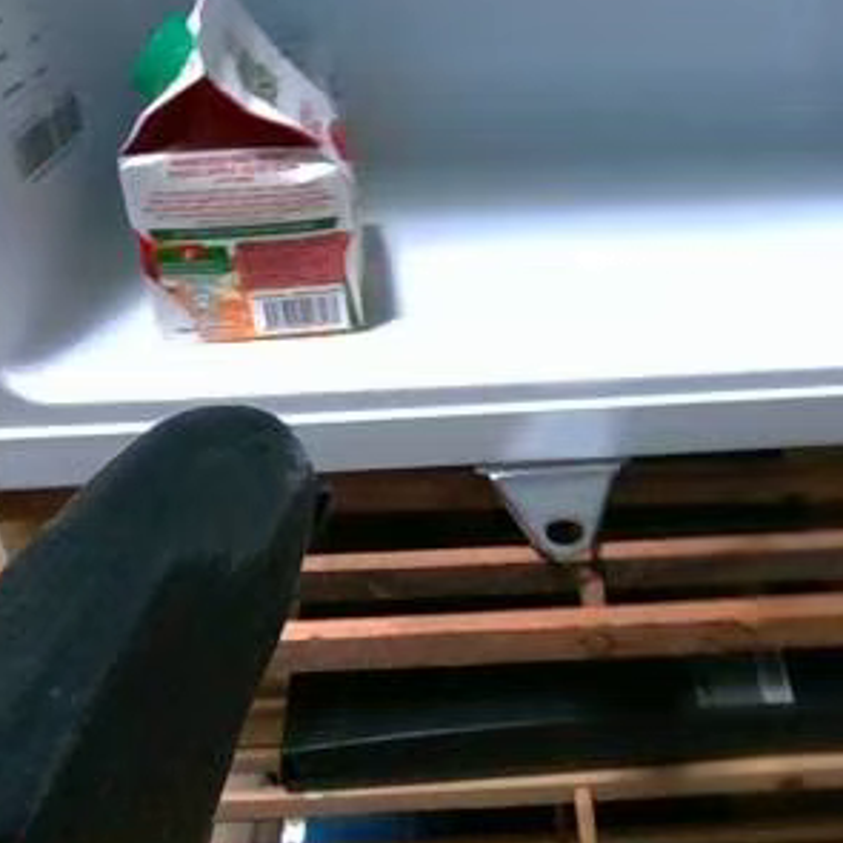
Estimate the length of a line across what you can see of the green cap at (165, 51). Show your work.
Actual size ≈ 2.6 cm
Edges: (140, 90), (184, 24)
Size in the image = √((184 - 140)² + (90 - 24)²) = 79 px
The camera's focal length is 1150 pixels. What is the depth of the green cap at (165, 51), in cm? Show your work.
Distance = focal length · actual size / size in the image = 1150 · 2.6 / 79 = 37.8 cm
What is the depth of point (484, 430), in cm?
37.9
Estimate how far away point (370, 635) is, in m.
0.339
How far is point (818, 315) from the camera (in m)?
0.407
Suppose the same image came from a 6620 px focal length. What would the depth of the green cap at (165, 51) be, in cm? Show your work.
Distance = focal length · actual size / size in the image = 6620 · 2.6 / 79 = 217.9 cm
